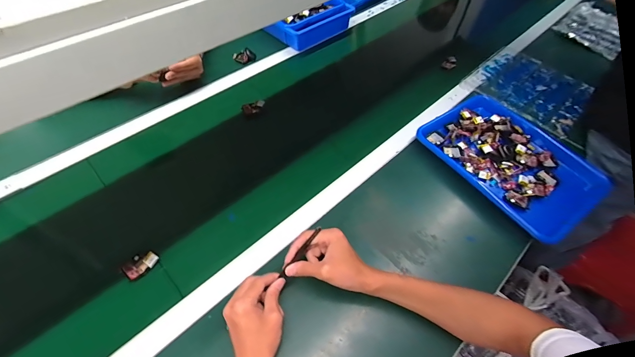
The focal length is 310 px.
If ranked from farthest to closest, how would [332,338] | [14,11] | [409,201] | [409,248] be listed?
1. [409,201]
2. [409,248]
3. [332,338]
4. [14,11]

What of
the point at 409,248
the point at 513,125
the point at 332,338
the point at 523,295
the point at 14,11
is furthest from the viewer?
the point at 523,295

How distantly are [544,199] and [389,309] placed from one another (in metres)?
0.390

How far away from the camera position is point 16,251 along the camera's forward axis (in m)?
0.660

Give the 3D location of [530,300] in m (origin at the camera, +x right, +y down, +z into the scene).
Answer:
(0.524, 0.299, 0.766)

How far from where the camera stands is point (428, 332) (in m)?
0.456

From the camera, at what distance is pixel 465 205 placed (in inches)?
24.78

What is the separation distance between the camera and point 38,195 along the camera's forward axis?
2.092ft

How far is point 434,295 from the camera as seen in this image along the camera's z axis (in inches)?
17.49

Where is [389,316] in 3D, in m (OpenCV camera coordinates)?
(0.109, 0.209, 0.471)

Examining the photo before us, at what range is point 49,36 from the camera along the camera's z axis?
0.631 ft

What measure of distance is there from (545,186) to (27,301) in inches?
43.39

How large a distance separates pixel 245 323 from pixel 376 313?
19.9 centimetres

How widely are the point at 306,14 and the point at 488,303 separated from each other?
882 millimetres

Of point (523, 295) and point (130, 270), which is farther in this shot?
point (523, 295)

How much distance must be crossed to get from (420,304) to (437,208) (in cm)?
20.9

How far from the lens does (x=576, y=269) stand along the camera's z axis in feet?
2.749

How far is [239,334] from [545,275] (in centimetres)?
82.1

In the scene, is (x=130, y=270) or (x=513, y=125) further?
(x=513, y=125)

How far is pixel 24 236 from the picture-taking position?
0.675 meters

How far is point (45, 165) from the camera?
0.638 m

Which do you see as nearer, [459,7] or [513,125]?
[513,125]

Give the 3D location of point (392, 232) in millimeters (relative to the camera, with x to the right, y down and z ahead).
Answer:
(135, 97, 562)
